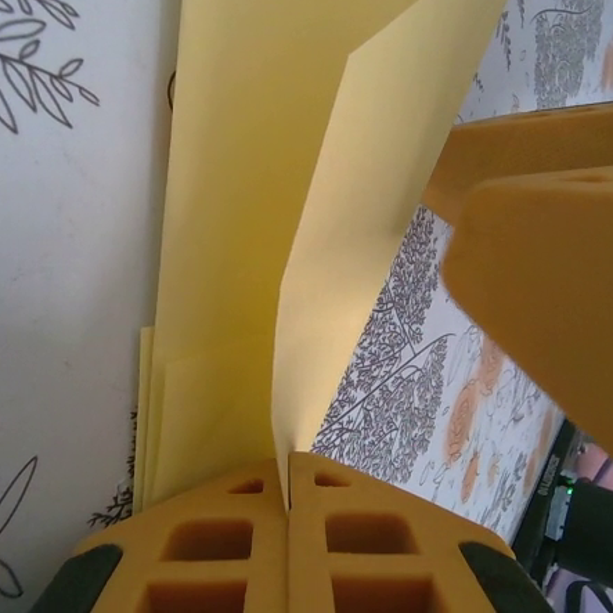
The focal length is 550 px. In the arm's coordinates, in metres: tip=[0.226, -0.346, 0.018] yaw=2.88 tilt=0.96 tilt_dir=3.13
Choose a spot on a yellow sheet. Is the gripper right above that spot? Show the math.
Yellow sheet: pixel (328, 127)
Going straight down, the gripper lands at: (247, 466)
Offset right in the image ~ -0.002 m
Offset up in the image ~ 0.058 m
Image right, in the arm's axes = (cos(yaw), sin(yaw)) = (cos(2.88), sin(2.88)) = (-0.966, 0.259)
Image up, in the arm's axes = (-sin(yaw), cos(yaw)) = (-0.259, -0.966)
Move = offset right * image right + offset up * image up = -0.002 * (-0.966, 0.259) + 0.058 * (-0.259, -0.966) = (-0.013, -0.057) m
Goal = tip + move = (0.226, -0.346) + (-0.013, -0.057) = (0.213, -0.403) m
Distance to move = sqrt((-0.013)**2 + (-0.057)**2) = 0.058 m
Lined up (within 0.02 m)? 0.058 >= 0.02, so no
